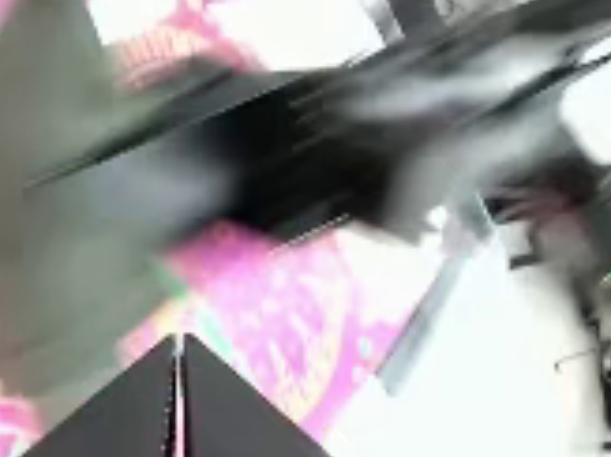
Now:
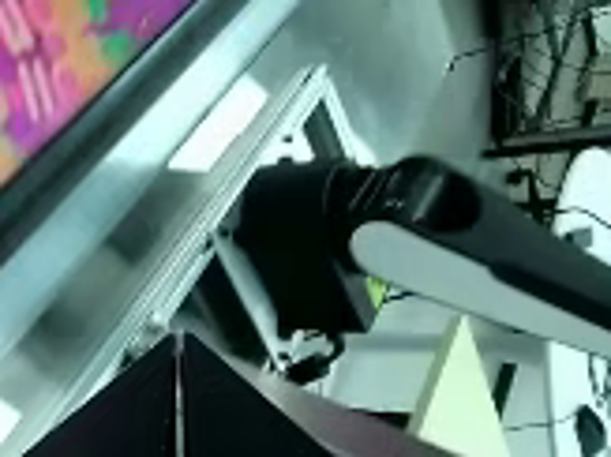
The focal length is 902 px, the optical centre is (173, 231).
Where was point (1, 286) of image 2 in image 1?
out of view
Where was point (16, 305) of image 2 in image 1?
out of view
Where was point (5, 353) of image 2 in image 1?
out of view
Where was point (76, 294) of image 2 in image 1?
out of view
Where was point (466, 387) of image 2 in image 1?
out of view
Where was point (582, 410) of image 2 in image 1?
out of view
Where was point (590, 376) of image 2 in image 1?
out of view
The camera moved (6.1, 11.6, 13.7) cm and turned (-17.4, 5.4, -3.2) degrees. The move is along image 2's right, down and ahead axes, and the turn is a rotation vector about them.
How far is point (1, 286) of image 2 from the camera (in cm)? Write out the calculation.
In image 1: out of view, so can't triangulate
Depth by eye ≈ 52.6 cm
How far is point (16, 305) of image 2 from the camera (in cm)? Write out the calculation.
In image 1: out of view, so can't triangulate
Depth by eye ≈ 53.2 cm
